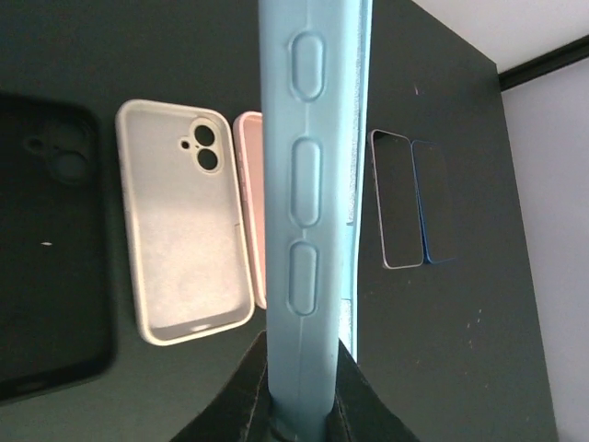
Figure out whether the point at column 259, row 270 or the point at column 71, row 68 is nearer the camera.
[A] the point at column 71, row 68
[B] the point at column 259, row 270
[A]
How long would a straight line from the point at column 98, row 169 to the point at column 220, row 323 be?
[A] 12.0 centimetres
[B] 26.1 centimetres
[A]
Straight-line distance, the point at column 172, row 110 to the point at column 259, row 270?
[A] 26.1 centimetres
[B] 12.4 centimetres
[B]
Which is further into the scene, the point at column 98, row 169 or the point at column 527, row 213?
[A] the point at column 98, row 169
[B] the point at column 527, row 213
[B]
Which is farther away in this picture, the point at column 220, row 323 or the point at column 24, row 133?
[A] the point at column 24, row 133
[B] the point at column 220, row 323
[B]
